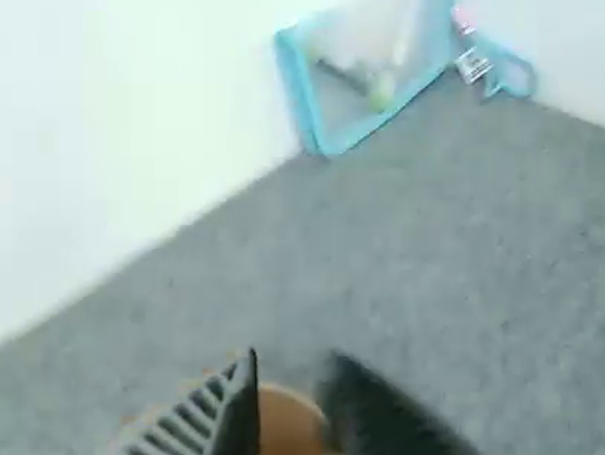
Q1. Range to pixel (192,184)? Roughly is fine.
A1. 55 cm from the camera.

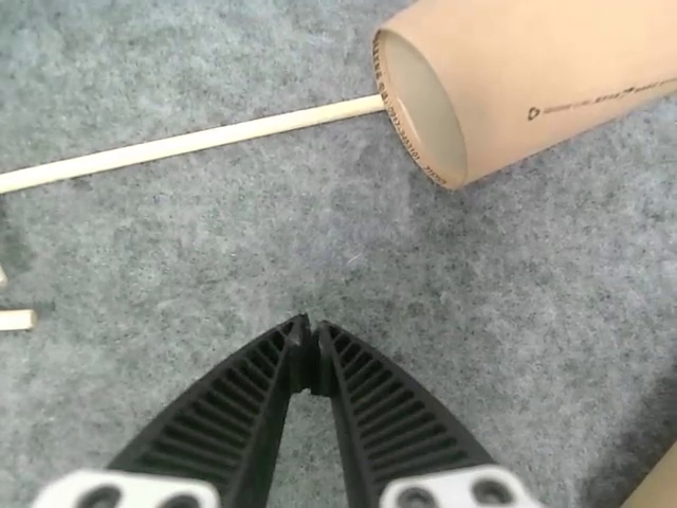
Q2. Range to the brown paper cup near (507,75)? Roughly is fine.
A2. 12 cm from the camera.

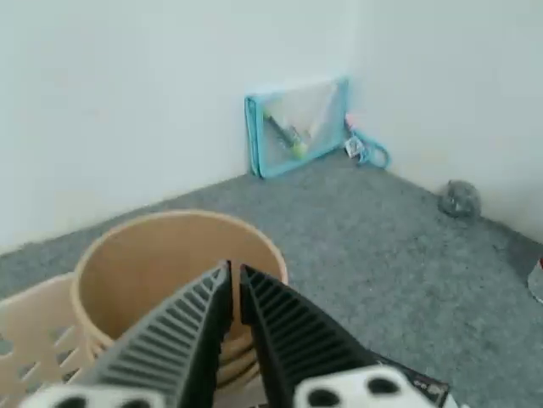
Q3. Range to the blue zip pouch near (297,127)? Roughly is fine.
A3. 57 cm from the camera.

